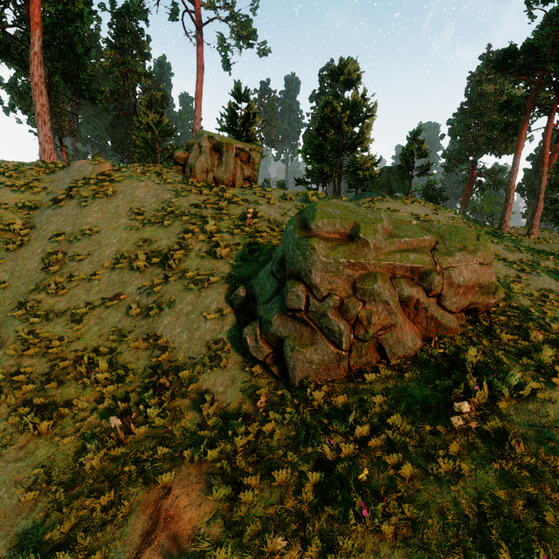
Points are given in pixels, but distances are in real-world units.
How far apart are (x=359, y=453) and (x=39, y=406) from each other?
668cm

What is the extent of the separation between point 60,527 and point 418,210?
23831 millimetres

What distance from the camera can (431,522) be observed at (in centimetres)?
396

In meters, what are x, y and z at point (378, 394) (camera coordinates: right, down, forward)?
(2.01, 2.33, 5.67)

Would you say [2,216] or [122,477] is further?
[2,216]

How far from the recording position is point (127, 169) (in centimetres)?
1316

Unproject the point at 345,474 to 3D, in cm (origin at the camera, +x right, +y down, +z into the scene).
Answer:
(110, 325, 465)

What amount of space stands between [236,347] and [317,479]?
3.42 m

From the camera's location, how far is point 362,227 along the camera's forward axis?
5.95 metres

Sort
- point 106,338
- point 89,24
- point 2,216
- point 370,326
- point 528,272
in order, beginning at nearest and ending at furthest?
point 370,326
point 106,338
point 2,216
point 528,272
point 89,24

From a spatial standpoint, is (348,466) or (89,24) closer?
(348,466)

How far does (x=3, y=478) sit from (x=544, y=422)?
960cm

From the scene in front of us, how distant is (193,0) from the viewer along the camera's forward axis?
4084 cm

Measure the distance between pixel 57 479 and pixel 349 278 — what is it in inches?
262

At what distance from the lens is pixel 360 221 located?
6.14 meters

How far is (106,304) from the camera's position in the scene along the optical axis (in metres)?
8.16

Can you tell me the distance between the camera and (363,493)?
432 cm

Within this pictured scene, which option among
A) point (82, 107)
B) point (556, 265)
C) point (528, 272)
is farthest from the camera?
point (82, 107)

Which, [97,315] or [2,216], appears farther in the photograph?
[2,216]

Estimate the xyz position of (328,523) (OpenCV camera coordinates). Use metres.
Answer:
(0.74, 3.64, 4.17)

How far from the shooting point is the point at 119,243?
387 inches

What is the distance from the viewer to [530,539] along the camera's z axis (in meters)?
3.58

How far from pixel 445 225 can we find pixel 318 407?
5.56m
